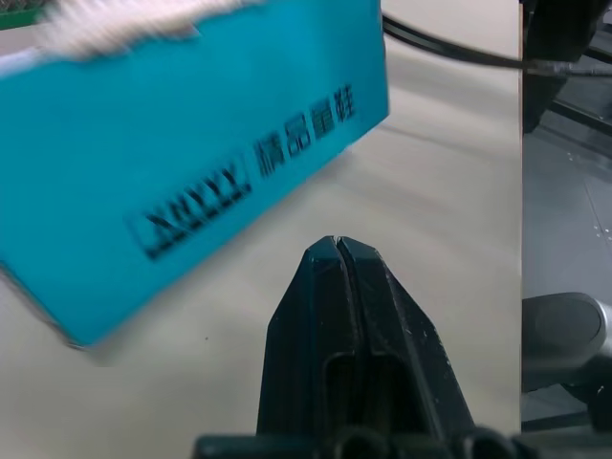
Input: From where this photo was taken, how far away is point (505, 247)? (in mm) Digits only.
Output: 244
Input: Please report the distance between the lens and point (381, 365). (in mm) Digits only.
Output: 61
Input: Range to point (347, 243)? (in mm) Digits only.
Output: 86
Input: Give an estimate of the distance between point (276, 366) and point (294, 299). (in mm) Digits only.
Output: 14
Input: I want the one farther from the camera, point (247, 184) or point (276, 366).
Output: point (247, 184)
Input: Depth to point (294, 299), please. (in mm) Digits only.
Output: 74
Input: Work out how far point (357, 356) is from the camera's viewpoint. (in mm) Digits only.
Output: 61
